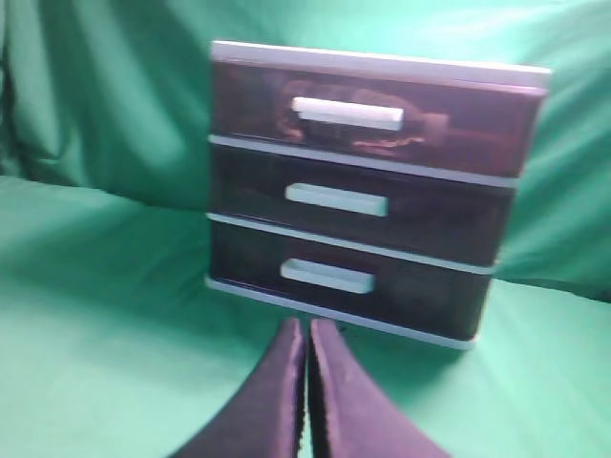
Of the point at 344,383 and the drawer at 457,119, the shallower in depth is the point at 344,383.
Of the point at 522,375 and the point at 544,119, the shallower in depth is the point at 522,375.
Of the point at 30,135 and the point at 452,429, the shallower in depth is the point at 452,429.
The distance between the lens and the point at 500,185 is 424 millimeters.
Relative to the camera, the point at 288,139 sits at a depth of 479 millimeters.
